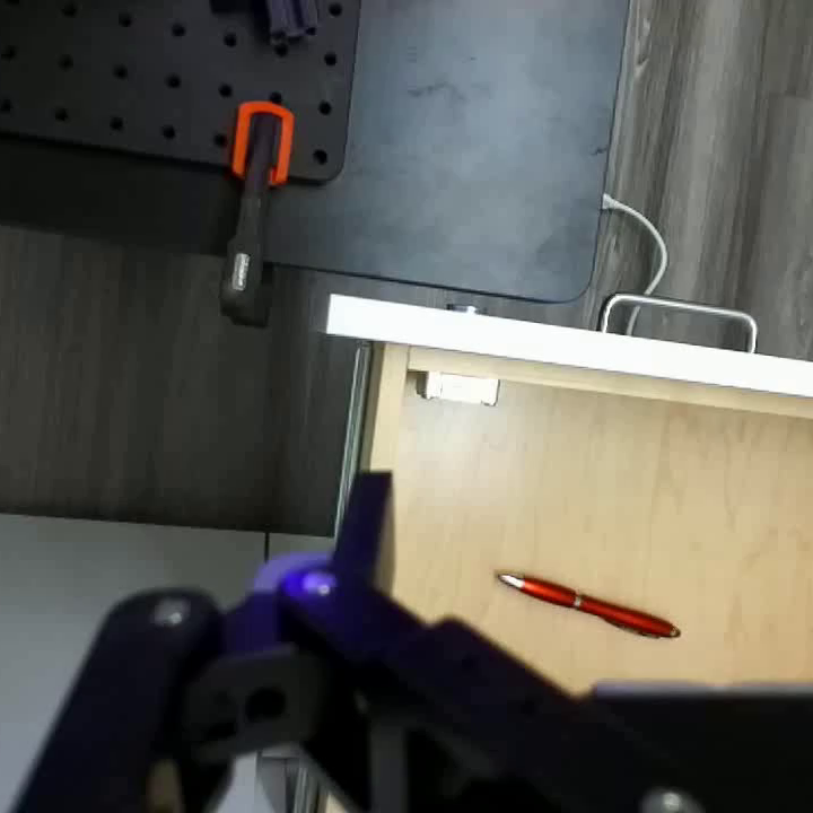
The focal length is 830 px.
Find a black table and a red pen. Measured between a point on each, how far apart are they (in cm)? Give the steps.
Black table: at (474, 146), depth: about 46.5 cm
Red pen: at (588, 605), depth: about 52.8 cm
Difference in the image plane: about 28.3 cm
Depth difference = 52.8 - 46.5 = 6.3 cm
Distance = sqrt(difference in the image plane^2 + depth difference^2) = sqrt(28.3^2 + 6.3^2) = 29.0 cm
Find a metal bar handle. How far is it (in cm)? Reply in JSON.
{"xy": [678, 305], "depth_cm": 126.1}
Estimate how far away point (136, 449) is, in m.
1.13
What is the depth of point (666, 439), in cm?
53.5
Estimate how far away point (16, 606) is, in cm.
78.6
